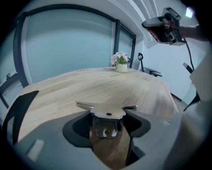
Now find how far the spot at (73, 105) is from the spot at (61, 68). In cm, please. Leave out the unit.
77.2
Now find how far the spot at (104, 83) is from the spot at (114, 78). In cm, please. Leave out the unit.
9.2
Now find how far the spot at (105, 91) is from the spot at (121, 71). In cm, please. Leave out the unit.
31.9
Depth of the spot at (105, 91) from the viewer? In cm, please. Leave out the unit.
18.3
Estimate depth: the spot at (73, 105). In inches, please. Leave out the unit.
4.5
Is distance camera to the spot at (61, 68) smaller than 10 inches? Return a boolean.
false
